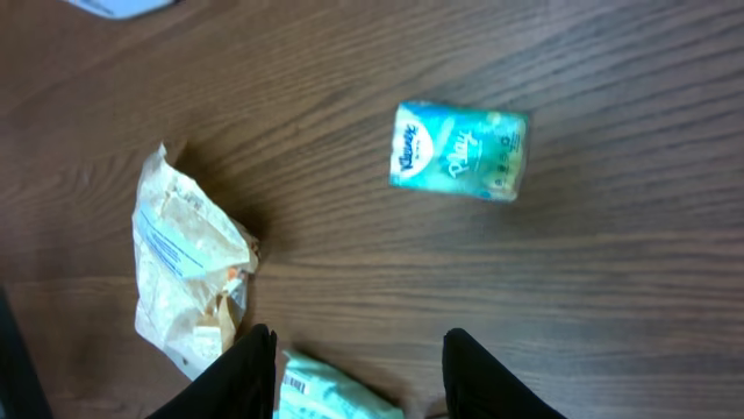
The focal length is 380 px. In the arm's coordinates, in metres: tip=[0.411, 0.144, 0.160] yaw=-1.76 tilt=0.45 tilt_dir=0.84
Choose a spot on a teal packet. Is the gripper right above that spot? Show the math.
Teal packet: at (458, 144)
Where the gripper would land: (467, 213)
Gap right in the image ≈ -0.004 m
Gap up in the image ≈ 0.045 m
Image right, in the arm's axes = (cos(yaw), sin(yaw)) = (cos(-1.76), sin(-1.76)) = (-0.188, -0.982)
Image up, in the arm's axes = (-sin(yaw), cos(yaw)) = (0.982, -0.188)
Move = gap right × image right + gap up × image up = -0.004 × (-0.188, -0.982) + 0.045 × (0.982, -0.188) = (0.045, -0.005) m
New position = tip + move = (0.411, 0.144) + (0.045, -0.005) = (0.456, 0.139) m
Distance to move = √(0.045² + (-0.005)²) = 0.045 m
Lined up (within 0.02 m)? 0.045 ≥ 0.02, so no
